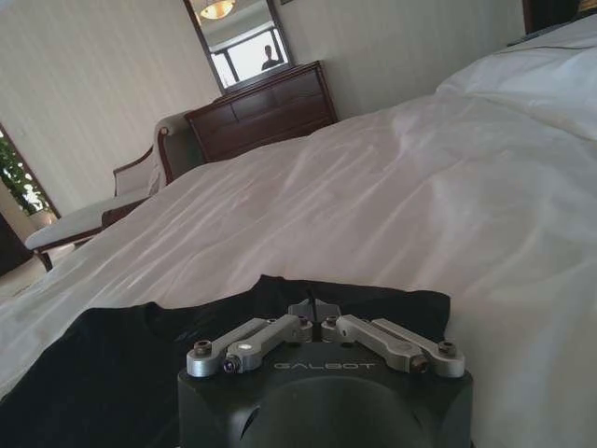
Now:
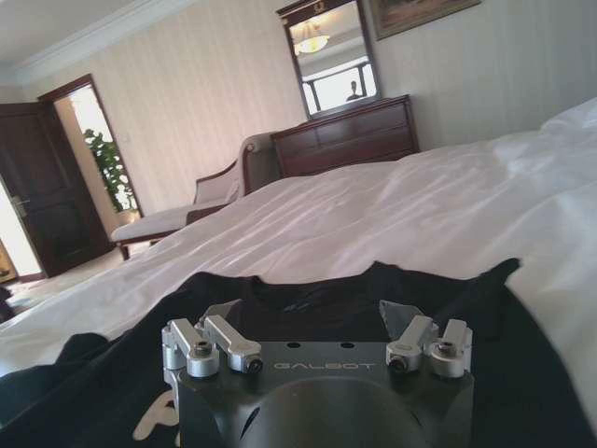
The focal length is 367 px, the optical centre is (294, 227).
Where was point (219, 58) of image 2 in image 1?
[114, 33]
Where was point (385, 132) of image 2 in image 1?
[301, 100]
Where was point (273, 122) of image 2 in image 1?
[186, 101]
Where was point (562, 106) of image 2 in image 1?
[461, 60]
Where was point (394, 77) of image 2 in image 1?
[303, 42]
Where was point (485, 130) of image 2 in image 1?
[396, 88]
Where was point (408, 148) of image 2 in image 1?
[326, 116]
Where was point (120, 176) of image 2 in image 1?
[26, 175]
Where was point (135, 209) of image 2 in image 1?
[50, 209]
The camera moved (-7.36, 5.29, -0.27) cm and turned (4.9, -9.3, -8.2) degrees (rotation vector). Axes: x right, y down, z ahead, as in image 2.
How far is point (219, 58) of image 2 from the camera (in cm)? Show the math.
Same point in image 1: (114, 33)
Lens distortion: small
With the camera's turn undone = (114, 33) rotated by (-4.9, 9.3, 8.2) degrees = (212, 64)
Disparity in x = 212 - 219 = -7 px, too small to triangulate
Depth by eye ≈ 351.9 cm
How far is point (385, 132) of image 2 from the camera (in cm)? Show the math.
Same point in image 1: (301, 100)
Lens distortion: small
With the camera's turn undone = (301, 100) rotated by (-4.9, 9.3, 8.2) degrees = (376, 139)
Disparity in x = 376 - 385 = -9 px, too small to triangulate
Depth by eye ≈ 279.5 cm
